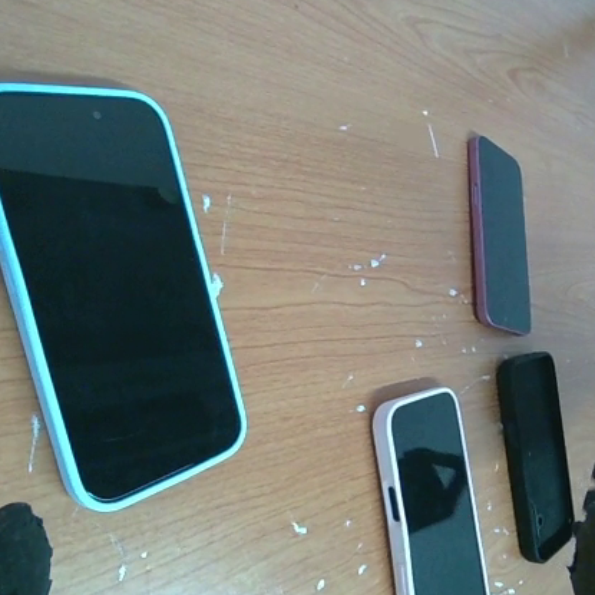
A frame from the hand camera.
The side of the image the light-blue-cased phone at x=108, y=288 must move toward to reach the dark red phone at x=501, y=235 is the right.
Pushing the light-blue-cased phone at x=108, y=288 to the dark red phone at x=501, y=235 moves it, in depth from the camera, farther
